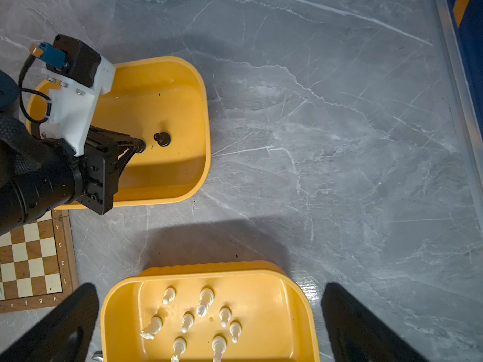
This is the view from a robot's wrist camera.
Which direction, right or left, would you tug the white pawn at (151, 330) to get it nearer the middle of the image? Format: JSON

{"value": "right"}

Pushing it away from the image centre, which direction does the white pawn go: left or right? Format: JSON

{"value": "left"}

